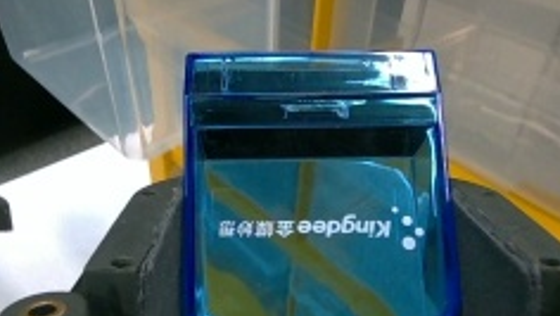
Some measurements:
The direct distance between the surface at x=556, y=286 and the translucent blue case seen at x=314, y=210 works out to 40 mm.
Between the surface at x=411, y=67 and the surface at x=480, y=115, the nearer to the camera turns out to be the surface at x=411, y=67.
The depth of the translucent blue case seen at x=314, y=210 is 94 mm.
Of the surface at x=65, y=276 and the surface at x=440, y=196, the one farther from the camera is the surface at x=65, y=276.
The direct distance between the surface at x=65, y=276 and the surface at x=480, y=115 works out to 348 mm.
The depth of the surface at x=205, y=181 is 96 mm.
The distance from the camera to the surface at x=556, y=286 is 70 mm.
The distance between the lens and the surface at x=447, y=43 is 180 mm.
